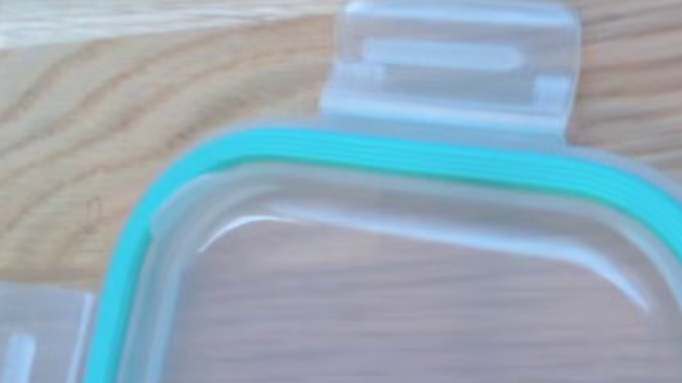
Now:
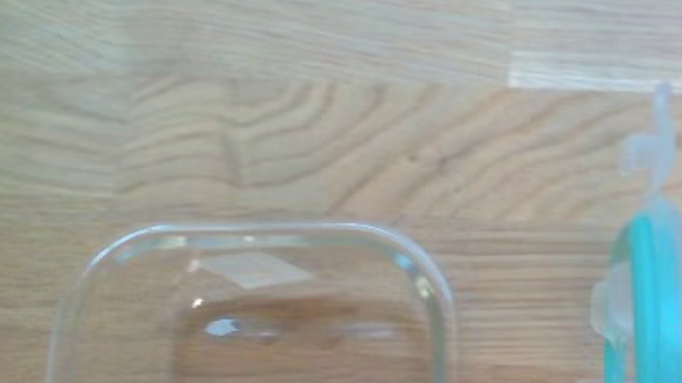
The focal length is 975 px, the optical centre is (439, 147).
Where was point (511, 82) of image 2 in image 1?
[0, 41]
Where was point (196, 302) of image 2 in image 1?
out of view
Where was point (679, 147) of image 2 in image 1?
[223, 119]
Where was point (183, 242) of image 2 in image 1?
out of view
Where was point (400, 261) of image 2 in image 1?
out of view
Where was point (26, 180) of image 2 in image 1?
out of view
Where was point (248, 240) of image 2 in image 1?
out of view
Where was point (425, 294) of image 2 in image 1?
out of view
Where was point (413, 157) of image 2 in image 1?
out of view
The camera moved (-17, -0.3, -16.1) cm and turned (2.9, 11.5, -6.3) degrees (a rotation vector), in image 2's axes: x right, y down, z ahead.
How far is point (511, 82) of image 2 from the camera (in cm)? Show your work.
Match in image 1: (0, 41)
Lens distortion: small
Without the rotation = (0, 41) rotated by (-2.9, -11.5, 6.3) degrees = (-245, 16)
Disparity in x = -245 - 511 = -756 px
Pixels from centre = -245 - 439 = -684 px
Depth = (focal length * move right - pixels from centre * move ahead) / disparity = (975 * (-17) - (-684) * (-16.1)) / (-756) = (-16575 - 11012.4) / (-756) = -27587.4 / (-756) = 36.5 cm
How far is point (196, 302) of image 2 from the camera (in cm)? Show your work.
Match in image 1: out of view, so can't triangulate
Depth by eye ~ 36.3 cm
